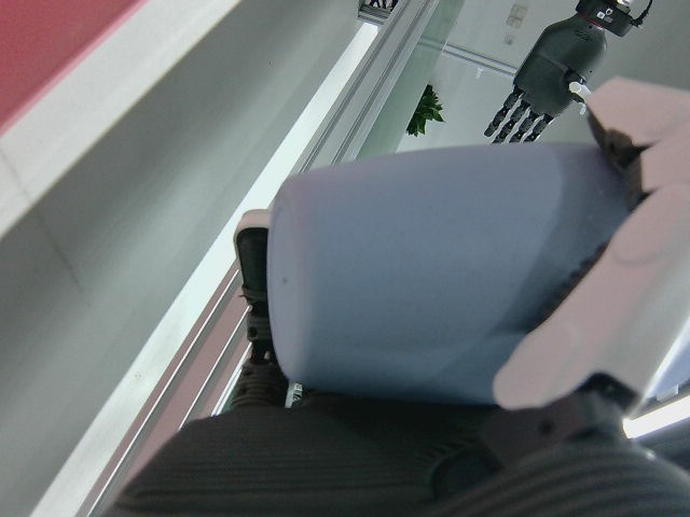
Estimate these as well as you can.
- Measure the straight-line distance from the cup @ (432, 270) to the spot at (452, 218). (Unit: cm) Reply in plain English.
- The distance from the cup @ (432, 270) to the spot at (452, 218) is 1.1 cm.
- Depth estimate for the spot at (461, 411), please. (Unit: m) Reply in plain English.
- From where the picture was taken, the spot at (461, 411) is about 0.111 m away.
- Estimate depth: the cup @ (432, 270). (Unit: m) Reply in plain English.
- From the lens, the cup @ (432, 270) is about 0.100 m away.
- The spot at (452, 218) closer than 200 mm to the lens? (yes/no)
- Yes
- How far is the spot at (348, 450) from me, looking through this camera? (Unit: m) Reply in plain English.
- The spot at (348, 450) sits 0.088 m from the camera.
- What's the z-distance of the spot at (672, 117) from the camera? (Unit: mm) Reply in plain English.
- The z-distance from the camera to the spot at (672, 117) is 87 mm.
